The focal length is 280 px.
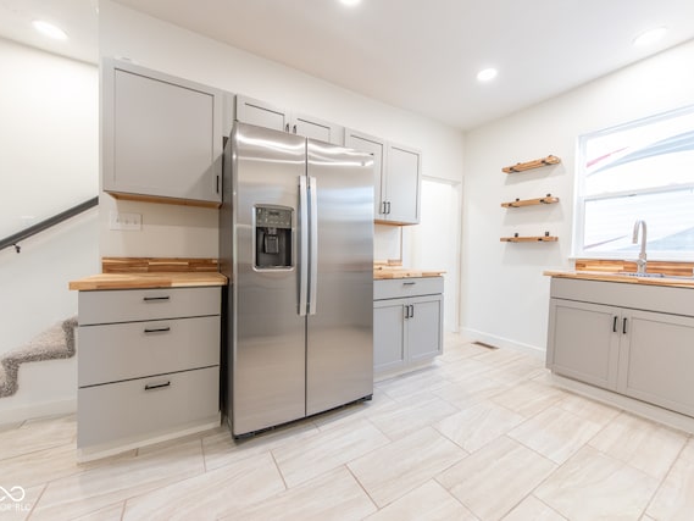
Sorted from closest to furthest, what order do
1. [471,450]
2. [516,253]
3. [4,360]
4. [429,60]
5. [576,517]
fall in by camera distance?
1. [576,517]
2. [471,450]
3. [4,360]
4. [429,60]
5. [516,253]

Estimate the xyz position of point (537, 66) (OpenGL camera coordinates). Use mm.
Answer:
(1722, 1745, -2432)

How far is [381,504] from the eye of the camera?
1256 mm

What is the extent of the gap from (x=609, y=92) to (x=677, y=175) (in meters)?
0.97

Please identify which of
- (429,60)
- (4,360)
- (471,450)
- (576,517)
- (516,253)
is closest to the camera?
(576,517)

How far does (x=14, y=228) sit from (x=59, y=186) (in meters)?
0.47

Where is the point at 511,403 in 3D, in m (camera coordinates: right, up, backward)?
(1.27, -1.09, -2.07)

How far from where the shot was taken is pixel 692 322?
1640 mm

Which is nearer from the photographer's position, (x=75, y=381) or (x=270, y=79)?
(x=75, y=381)

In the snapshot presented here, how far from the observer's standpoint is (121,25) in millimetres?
2077

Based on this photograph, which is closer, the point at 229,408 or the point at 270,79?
the point at 229,408

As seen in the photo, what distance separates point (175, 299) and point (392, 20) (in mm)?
2397

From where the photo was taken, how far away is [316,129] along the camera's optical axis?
8.13 feet

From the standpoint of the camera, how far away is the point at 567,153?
2781mm

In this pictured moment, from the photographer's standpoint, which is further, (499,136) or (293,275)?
(499,136)

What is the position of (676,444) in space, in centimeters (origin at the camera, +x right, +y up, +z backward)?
(200, -111, -158)

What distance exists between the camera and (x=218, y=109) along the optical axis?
2068 mm

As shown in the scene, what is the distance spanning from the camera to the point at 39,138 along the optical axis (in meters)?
2.57

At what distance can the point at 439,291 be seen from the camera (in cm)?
269

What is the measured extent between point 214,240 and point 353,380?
1553mm

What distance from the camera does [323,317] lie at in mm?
1887

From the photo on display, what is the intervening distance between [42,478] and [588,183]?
4.53m

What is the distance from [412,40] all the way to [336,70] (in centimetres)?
77
